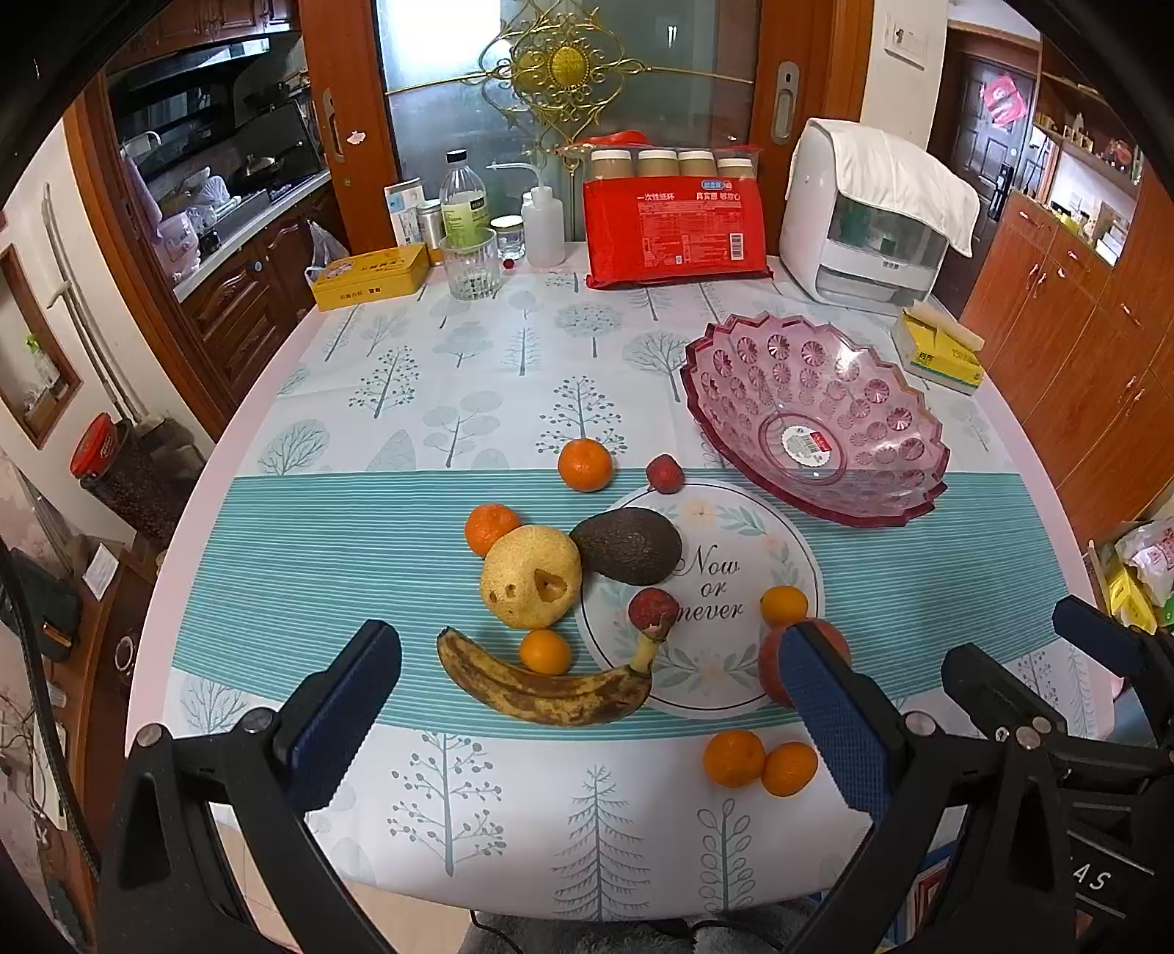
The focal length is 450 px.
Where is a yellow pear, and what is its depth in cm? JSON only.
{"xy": [529, 576], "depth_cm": 28.2}
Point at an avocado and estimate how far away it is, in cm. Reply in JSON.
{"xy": [625, 544], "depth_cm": 30.8}
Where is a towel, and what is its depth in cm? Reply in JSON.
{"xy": [891, 176], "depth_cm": 38.2}
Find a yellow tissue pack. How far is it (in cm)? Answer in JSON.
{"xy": [939, 353], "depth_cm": 45.5}
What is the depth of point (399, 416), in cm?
44.8
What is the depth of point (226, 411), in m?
1.071
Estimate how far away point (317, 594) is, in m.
0.331
